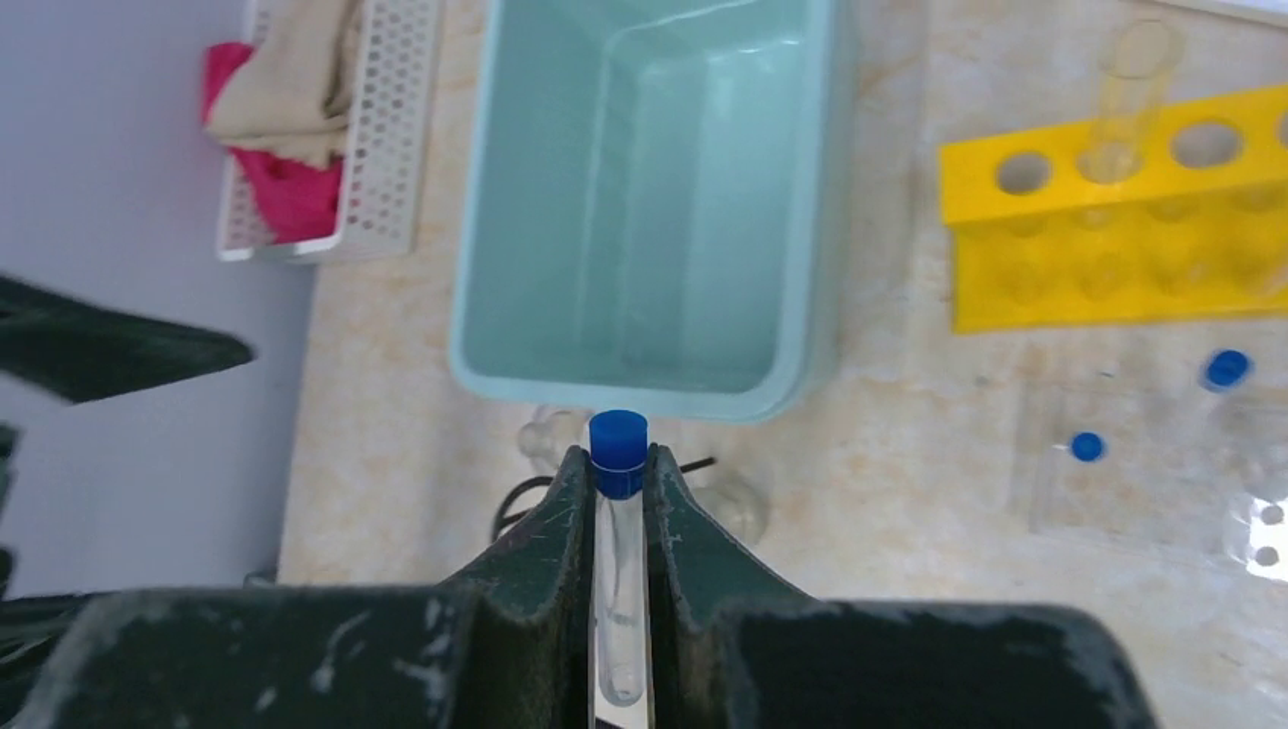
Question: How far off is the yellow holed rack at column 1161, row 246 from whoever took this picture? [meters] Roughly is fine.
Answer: 0.32 m

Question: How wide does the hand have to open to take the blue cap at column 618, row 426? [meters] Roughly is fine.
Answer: 0.01 m

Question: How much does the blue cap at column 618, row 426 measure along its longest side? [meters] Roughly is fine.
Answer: 0.02 m

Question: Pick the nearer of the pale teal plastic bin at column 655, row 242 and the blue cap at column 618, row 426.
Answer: the blue cap

